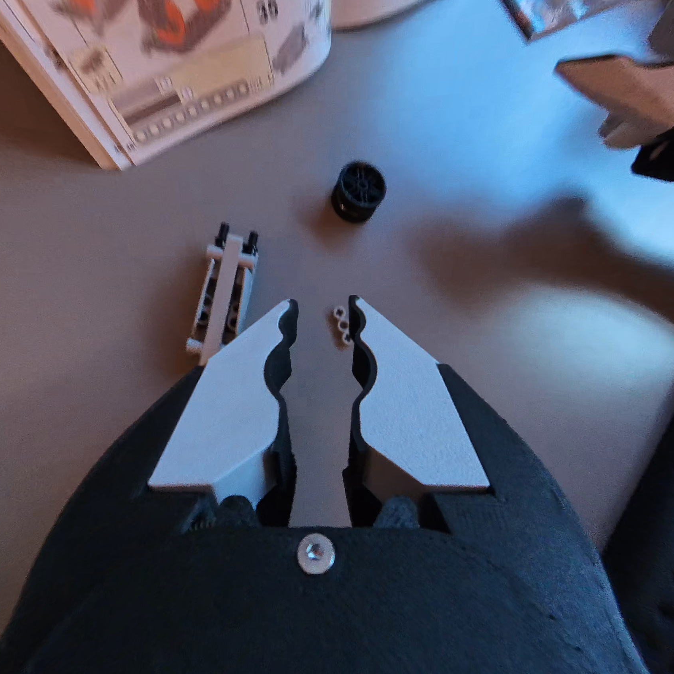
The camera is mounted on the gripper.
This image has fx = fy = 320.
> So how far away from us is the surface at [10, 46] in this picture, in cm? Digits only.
13.0
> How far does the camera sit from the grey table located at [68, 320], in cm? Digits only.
15.8
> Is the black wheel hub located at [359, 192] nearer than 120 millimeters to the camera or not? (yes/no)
no
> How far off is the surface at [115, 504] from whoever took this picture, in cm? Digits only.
6.0
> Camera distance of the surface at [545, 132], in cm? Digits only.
26.7
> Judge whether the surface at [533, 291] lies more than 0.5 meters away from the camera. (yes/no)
no
